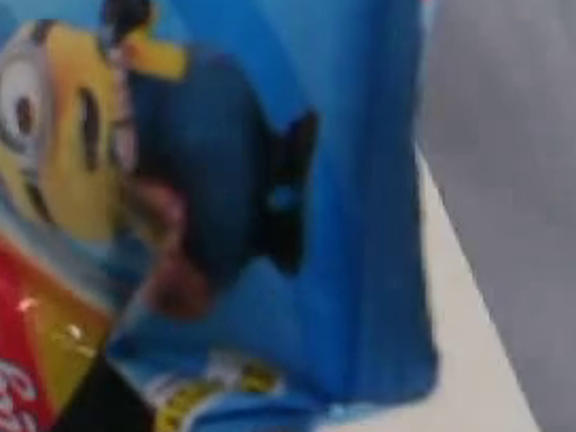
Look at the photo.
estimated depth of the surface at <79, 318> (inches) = 4.3
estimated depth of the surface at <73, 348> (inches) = 4.4
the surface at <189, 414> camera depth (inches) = 3.8
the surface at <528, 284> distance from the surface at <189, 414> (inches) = 29.8
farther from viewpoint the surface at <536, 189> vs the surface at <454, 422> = surface at <536, 189>
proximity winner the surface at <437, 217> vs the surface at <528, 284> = surface at <437, 217>
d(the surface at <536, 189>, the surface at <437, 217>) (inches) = 12.2
